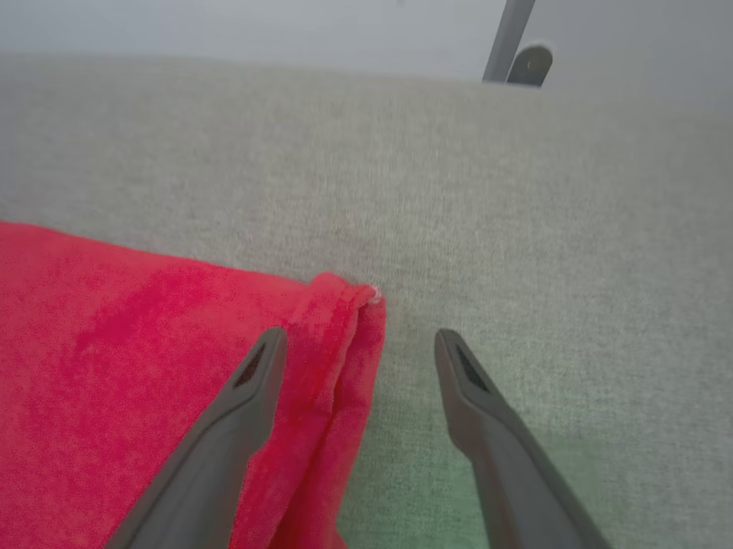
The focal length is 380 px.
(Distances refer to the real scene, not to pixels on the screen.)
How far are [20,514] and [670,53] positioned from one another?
63.5cm

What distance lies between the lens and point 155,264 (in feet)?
0.482

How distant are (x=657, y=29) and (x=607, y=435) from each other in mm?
475

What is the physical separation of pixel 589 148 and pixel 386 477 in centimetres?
20.3

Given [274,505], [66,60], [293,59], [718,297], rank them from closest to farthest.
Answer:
[274,505] → [718,297] → [66,60] → [293,59]

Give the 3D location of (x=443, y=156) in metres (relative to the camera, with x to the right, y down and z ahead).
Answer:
(0.041, -0.063, 0.202)

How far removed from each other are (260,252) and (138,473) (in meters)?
0.091

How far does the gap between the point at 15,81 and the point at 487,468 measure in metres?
0.333

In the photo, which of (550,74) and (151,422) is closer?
(151,422)

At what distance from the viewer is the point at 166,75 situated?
9.10 inches

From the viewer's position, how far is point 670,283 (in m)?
0.171

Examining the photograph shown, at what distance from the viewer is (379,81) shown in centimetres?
23.5

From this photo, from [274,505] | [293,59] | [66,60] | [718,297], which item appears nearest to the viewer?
[274,505]

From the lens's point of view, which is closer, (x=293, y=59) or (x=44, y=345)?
(x=44, y=345)

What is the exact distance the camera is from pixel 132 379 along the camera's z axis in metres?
0.126

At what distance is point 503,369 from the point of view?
0.478 ft

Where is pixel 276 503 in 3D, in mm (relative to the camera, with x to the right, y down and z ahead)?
(-26, 66, 107)

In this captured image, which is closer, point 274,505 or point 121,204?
point 274,505

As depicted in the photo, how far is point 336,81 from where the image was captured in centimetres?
23.3

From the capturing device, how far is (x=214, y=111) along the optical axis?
0.693ft

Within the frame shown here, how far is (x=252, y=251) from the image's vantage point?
163 mm

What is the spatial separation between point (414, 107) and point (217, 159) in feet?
0.381

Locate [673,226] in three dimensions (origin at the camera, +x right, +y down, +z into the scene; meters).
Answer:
(0.154, -0.024, 0.188)
